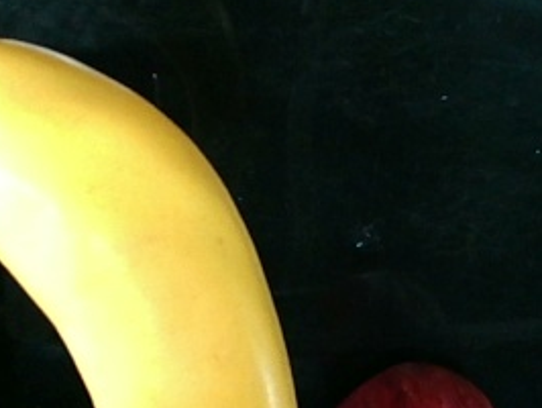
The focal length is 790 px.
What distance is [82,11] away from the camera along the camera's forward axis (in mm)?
250

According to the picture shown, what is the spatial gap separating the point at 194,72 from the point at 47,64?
0.136 metres

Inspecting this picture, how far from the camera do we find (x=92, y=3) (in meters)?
0.249

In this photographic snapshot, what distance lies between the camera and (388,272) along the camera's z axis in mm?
295

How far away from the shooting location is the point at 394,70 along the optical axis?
26.5cm

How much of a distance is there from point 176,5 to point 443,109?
97 millimetres

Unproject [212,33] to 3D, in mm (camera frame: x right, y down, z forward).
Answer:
(-19, -55, 256)

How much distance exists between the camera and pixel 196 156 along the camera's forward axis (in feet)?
0.419

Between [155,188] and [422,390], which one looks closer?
[155,188]

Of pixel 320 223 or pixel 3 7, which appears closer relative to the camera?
pixel 3 7

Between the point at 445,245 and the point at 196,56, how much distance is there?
11.5 cm

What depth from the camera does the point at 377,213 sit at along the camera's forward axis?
286 millimetres

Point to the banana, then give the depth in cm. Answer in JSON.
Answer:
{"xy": [155, 386], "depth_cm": 11.9}

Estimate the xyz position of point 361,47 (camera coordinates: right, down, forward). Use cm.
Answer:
(3.0, -5.1, 26.2)

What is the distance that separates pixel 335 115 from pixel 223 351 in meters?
0.161

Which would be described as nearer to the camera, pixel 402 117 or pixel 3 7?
pixel 3 7

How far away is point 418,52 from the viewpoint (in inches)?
10.38

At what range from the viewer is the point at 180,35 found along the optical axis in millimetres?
255
